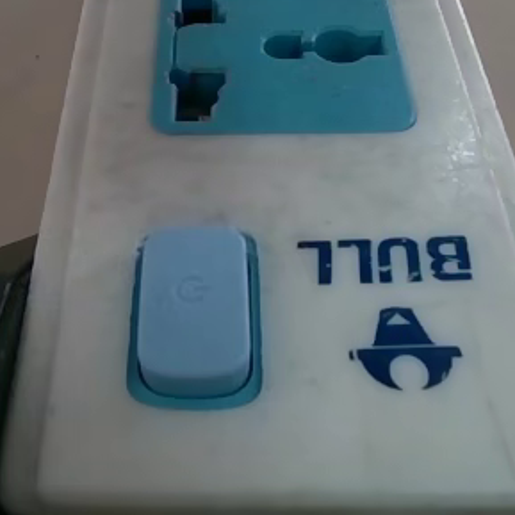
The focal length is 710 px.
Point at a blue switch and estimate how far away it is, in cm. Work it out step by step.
Location: (193, 359)
Edges: (195, 227), (195, 407)
Apparent size = 407 - 227 = 180 px
Actual size ≈ 1.8 cm
Depth = focal length · actual size / apparent size = 710 · 1.8 / 180 = 7.1 cm
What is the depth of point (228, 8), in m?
0.100
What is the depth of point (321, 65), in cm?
9.2
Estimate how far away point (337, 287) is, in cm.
7.3
